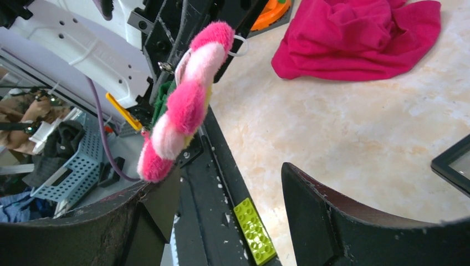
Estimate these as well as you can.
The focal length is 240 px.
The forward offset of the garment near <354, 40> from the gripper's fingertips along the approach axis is 24.0 centimetres.
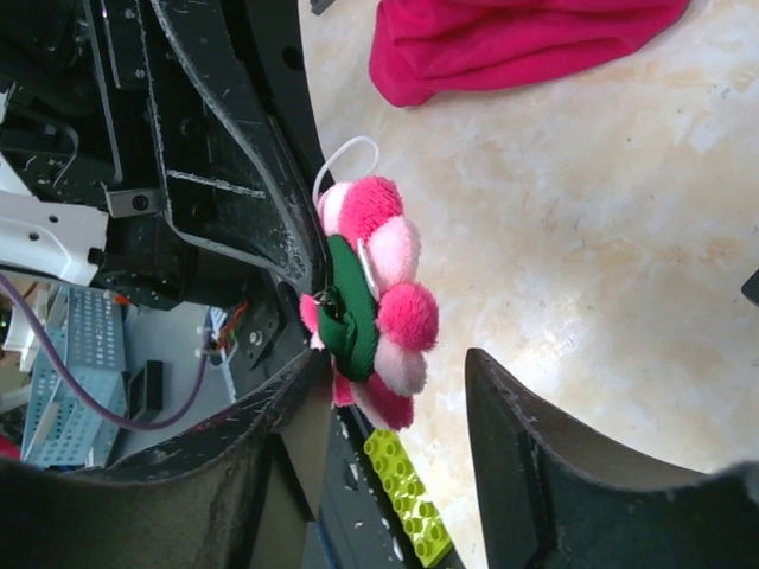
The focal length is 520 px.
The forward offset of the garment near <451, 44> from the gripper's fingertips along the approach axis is 26.4 centimetres.
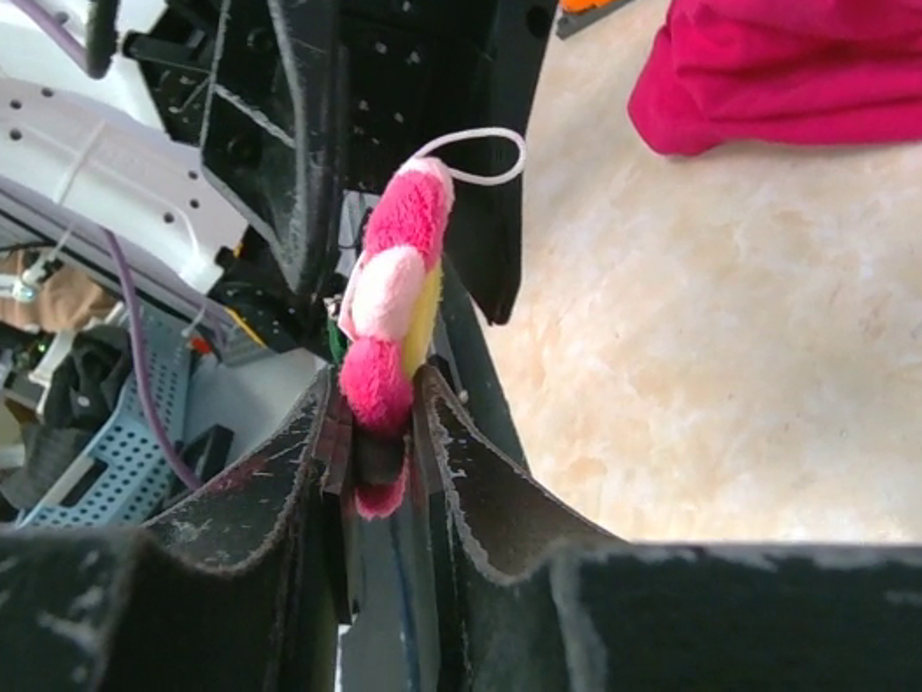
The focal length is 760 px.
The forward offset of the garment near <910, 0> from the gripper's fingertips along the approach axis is 19.1 centimetres.
